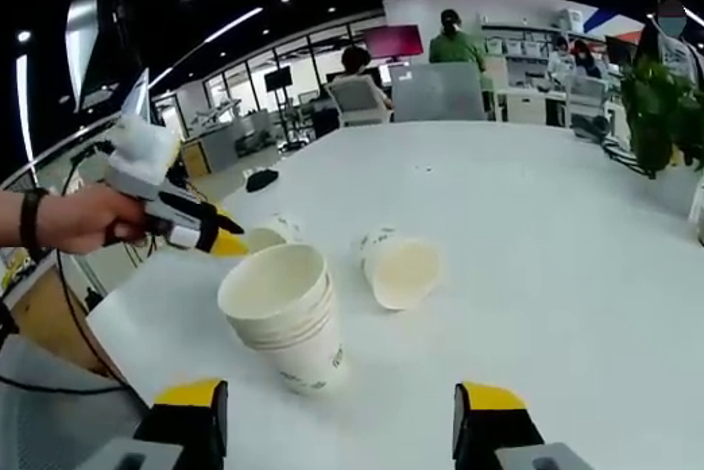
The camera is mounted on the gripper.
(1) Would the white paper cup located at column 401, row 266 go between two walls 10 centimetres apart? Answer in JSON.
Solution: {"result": true}
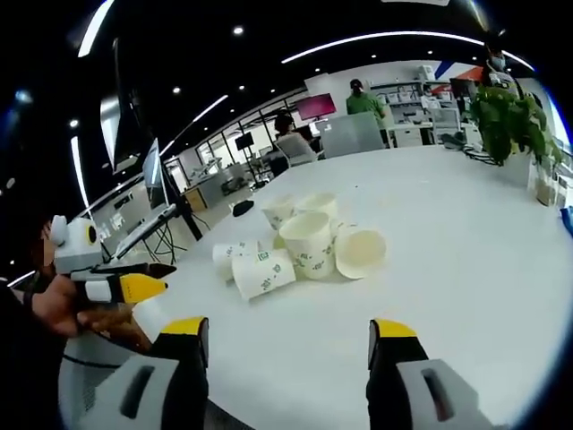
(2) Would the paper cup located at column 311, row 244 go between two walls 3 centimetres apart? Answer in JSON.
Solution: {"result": false}
